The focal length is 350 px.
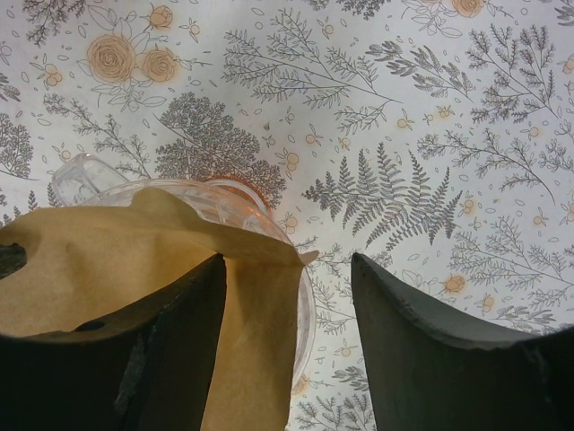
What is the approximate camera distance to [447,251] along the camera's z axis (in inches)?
14.03

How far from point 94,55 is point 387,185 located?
286mm

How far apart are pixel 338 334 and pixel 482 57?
30.2 cm

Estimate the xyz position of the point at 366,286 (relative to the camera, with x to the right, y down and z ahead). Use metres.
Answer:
(0.026, 0.023, 0.120)

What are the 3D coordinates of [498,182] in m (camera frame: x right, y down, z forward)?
(0.207, -0.037, 0.348)

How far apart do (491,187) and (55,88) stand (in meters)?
0.41

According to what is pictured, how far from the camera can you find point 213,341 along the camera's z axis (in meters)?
0.12

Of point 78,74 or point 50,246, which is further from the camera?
point 78,74

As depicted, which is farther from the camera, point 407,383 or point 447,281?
point 447,281

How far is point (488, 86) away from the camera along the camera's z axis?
1.085 feet

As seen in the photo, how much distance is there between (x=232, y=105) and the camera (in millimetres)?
315

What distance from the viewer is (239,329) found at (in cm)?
13.7

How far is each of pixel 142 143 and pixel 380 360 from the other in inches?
11.31

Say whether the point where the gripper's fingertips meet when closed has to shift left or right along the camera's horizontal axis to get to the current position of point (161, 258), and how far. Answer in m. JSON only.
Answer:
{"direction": "left", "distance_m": 0.051}

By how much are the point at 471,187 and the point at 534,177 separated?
67 mm

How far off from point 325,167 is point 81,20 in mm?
244

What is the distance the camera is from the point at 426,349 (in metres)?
0.07

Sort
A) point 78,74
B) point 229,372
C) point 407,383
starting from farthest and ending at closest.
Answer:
1. point 78,74
2. point 229,372
3. point 407,383

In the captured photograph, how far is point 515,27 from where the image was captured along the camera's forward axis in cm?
32.3

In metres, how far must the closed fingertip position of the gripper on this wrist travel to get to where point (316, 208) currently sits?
0.19

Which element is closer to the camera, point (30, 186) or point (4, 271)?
point (4, 271)

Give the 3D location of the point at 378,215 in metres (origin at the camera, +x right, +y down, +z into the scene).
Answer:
(0.085, -0.004, 0.343)

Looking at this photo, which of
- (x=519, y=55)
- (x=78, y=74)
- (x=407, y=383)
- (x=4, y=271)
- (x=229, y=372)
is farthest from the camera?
(x=519, y=55)

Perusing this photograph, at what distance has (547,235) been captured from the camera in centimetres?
36.2

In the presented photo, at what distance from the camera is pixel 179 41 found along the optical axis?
30.2cm

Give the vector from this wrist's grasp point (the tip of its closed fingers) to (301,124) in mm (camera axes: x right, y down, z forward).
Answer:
(12, -106, 174)

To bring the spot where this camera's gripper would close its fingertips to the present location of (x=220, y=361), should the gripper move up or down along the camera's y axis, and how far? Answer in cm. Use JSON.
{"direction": "down", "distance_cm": 3.8}
